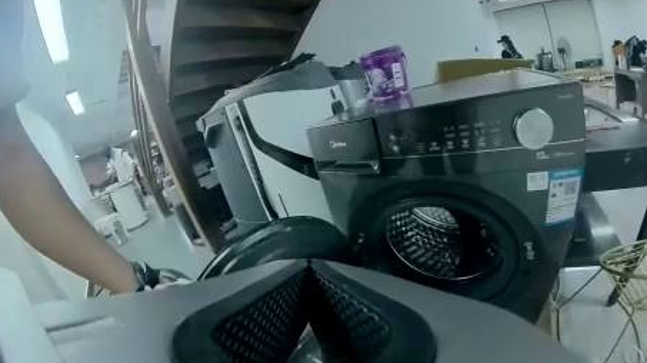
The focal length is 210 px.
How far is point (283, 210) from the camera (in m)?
0.893
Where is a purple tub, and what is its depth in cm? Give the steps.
Location: (382, 73)
Edges: (366, 80), (406, 69)
Apparent size = sqrt((406 - 366)**2 + (80 - 69)**2) = 41 px
Real size ~ 14.7 cm
Distance = focal length * real size / apparent size = 210 * 14.7 / 41 = 75.3 cm
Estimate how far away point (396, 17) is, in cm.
144.4
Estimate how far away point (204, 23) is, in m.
1.162
